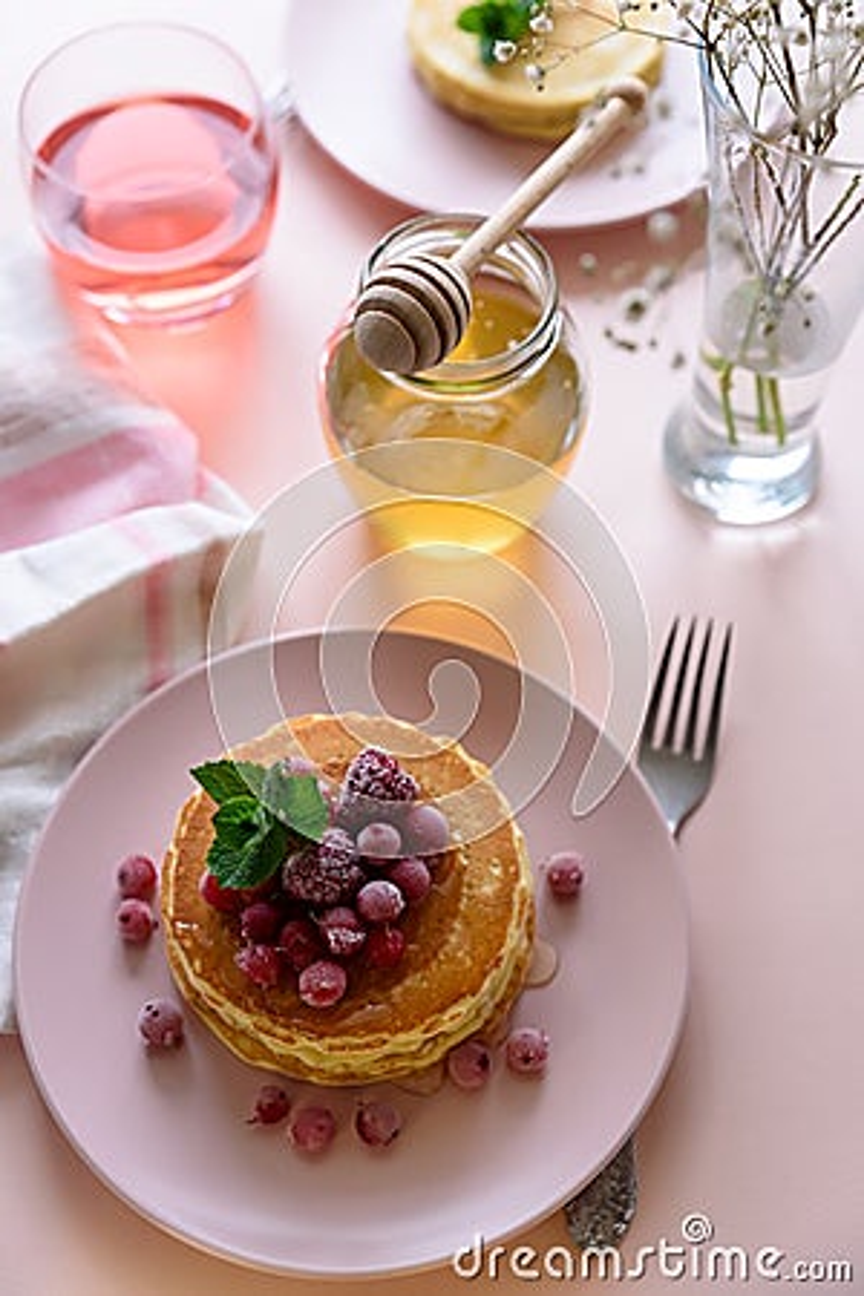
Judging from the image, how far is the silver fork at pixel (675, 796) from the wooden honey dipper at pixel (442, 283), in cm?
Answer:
From the silver fork at pixel (675, 796) to the wooden honey dipper at pixel (442, 283) it is 19.6 centimetres.
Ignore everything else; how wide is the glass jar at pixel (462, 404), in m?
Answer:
The width of the glass jar at pixel (462, 404) is 0.089 metres.
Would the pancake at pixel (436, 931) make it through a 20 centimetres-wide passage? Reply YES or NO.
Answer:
YES
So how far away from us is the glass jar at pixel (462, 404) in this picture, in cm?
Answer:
The glass jar at pixel (462, 404) is at a depth of 98.4 centimetres.
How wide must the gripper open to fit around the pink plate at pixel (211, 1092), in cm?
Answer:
Measured across, the pink plate at pixel (211, 1092) comes to 20.7 centimetres.
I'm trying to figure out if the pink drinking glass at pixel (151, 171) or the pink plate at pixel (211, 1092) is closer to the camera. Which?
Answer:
The nearer to the camera, of the pink drinking glass at pixel (151, 171) and the pink plate at pixel (211, 1092), is the pink plate.
